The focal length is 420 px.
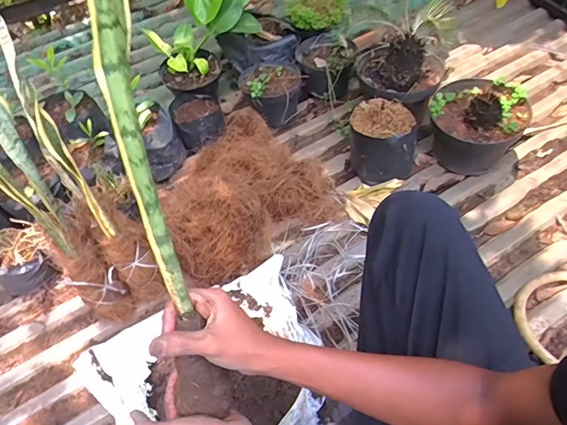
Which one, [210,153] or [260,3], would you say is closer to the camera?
[210,153]

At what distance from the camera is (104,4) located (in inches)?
12.92

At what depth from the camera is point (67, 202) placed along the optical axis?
96.6cm

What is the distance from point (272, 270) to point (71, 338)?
1.459 ft

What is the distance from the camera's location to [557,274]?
0.850 metres

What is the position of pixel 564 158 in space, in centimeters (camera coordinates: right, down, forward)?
(68.5, -13.2, 103.0)

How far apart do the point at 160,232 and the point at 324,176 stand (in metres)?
0.695

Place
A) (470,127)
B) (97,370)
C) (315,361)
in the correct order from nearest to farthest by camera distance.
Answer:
(315,361) → (97,370) → (470,127)

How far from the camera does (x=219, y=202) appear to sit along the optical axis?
0.901 meters

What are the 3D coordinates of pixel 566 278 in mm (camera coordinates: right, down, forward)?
(571, 134, 854)

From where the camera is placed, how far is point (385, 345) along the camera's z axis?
53.4cm

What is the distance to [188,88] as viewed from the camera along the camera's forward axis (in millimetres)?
1173

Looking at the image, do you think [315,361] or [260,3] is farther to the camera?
[260,3]

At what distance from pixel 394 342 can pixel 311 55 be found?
3.051 feet

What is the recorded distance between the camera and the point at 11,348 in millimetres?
882

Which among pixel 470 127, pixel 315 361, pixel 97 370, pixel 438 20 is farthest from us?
pixel 438 20

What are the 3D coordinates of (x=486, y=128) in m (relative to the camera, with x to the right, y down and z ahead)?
(0.447, -0.185, 0.930)

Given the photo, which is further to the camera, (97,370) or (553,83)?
(553,83)

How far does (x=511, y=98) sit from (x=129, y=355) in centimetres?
96.7

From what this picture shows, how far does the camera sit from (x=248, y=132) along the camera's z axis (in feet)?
3.616

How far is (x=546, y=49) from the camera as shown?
1.249 meters

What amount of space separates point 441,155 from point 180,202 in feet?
2.045

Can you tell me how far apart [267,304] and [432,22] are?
2.693 feet
